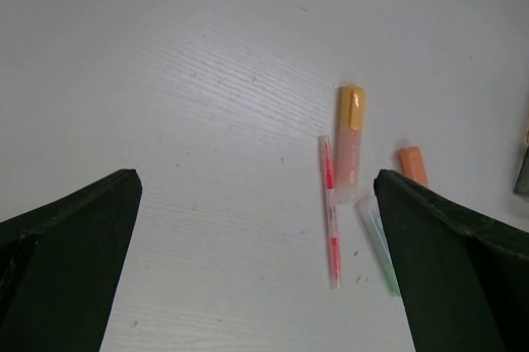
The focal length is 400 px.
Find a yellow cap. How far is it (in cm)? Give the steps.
Pixel: (352, 95)
Endpoints: (350, 128), (353, 85)
Size in the image = sqrt((353 - 350)^2 + (128 - 85)^2) = 43 px
Physical size: about 4.2 cm
Depth = focal length * physical size / size in the image = 400 * 4.2 / 43 = 39.1 cm
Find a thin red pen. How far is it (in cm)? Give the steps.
Pixel: (323, 141)
Endpoints: (323, 135), (337, 288)
Size in the image = sqrt((337 - 323)^2 + (288 - 135)^2) = 154 px
Physical size: about 15.4 cm
Depth = focal length * physical size / size in the image = 400 * 15.4 / 154 = 40.0 cm
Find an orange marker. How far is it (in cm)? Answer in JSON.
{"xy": [413, 168], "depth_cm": 42.5}
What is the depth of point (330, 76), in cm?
39.6
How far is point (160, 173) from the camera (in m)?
0.321
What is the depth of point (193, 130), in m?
0.333
